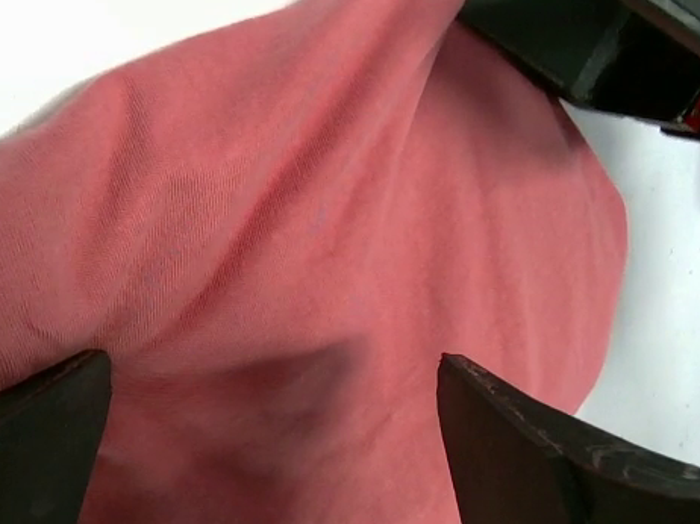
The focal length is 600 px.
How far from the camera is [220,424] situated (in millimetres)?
155

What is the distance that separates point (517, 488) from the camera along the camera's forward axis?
9.7 centimetres

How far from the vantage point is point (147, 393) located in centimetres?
14.1

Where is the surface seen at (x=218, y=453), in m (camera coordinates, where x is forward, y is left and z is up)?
(0.155, 0.035, -0.052)

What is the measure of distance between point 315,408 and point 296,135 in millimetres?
78

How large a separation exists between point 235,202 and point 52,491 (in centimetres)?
7.7

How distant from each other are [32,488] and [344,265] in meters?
0.102

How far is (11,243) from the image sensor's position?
110mm

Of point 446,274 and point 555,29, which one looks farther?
point 555,29

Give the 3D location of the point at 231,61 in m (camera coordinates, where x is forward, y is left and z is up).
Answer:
(0.151, 0.030, 0.051)

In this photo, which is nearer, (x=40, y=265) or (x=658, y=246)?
(x=40, y=265)

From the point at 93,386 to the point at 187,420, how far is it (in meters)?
0.027

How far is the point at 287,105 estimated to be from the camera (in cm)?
15.5

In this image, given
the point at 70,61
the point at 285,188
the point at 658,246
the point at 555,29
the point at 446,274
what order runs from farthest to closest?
the point at 658,246 > the point at 555,29 > the point at 446,274 > the point at 285,188 > the point at 70,61

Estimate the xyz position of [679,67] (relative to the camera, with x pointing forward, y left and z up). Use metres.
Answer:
(0.227, -0.116, 0.069)

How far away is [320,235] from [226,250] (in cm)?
3.0

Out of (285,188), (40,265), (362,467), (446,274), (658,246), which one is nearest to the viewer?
(40,265)

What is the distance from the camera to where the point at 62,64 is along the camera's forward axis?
0.135 m

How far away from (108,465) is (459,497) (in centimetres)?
8.2

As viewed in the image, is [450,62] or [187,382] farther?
[450,62]

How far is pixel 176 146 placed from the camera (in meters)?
0.135

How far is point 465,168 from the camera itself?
222 millimetres

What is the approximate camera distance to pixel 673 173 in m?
0.414
